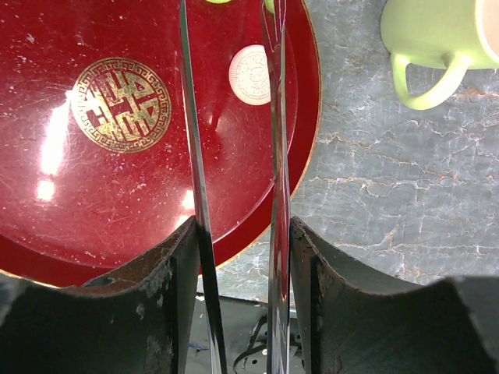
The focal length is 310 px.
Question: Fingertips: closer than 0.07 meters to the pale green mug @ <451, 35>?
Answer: no

